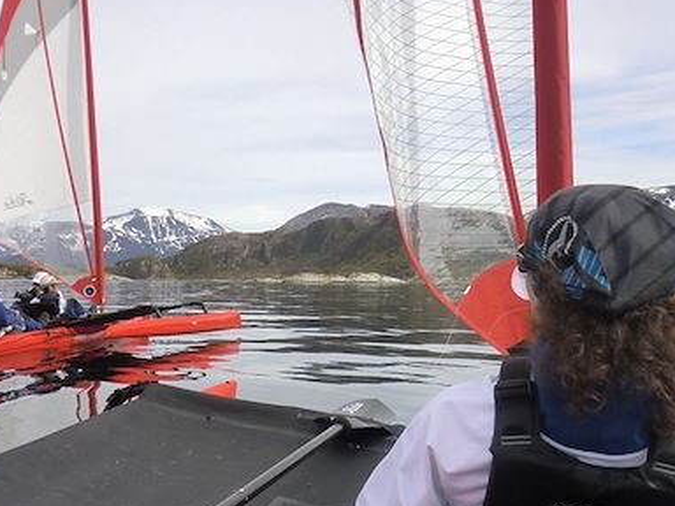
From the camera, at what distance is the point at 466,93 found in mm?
3822

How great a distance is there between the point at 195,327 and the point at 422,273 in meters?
12.3

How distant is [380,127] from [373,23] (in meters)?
0.54

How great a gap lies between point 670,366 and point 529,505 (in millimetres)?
462

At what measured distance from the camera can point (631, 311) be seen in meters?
1.78

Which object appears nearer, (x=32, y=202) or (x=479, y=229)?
(x=479, y=229)

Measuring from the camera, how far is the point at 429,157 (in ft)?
12.8

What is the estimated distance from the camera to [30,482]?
410 cm

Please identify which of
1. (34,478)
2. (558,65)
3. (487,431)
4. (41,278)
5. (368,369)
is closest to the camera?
(487,431)

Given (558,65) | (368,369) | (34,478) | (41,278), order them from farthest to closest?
(41,278), (368,369), (34,478), (558,65)

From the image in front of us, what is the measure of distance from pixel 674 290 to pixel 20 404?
8.44 metres

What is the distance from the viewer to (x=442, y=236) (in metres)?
3.85

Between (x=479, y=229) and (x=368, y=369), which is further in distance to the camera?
(x=368, y=369)

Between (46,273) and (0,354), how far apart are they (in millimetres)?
4410

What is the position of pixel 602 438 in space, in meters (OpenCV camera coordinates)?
(0.61, 0.43, 1.71)

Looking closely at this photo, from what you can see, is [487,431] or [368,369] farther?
[368,369]

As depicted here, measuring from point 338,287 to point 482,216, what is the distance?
2764 inches

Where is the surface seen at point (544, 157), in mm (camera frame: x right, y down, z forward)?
(995, -461, 3581)

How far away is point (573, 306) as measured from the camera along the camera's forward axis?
181 cm

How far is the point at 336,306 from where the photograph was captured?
1387 inches

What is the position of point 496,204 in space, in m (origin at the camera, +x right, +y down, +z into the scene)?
(0.82, -0.25, 3.81)

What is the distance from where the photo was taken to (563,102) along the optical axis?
11.6 feet

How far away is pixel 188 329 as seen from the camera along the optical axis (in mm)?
15500
